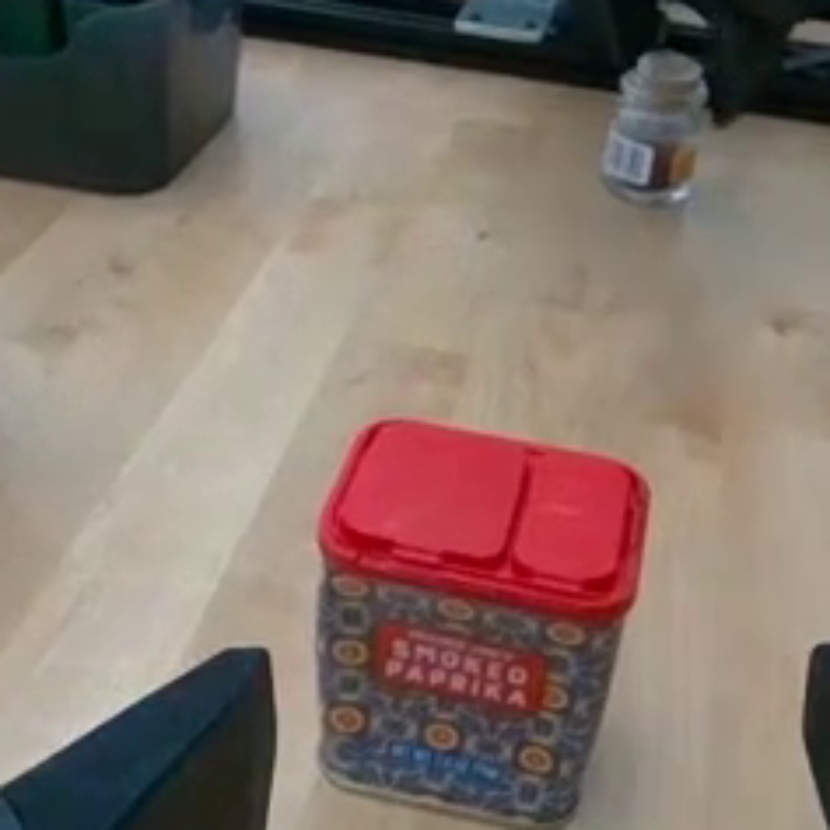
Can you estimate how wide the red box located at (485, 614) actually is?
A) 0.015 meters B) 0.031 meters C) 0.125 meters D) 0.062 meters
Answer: D
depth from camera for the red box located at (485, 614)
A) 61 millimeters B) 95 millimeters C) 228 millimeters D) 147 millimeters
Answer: C
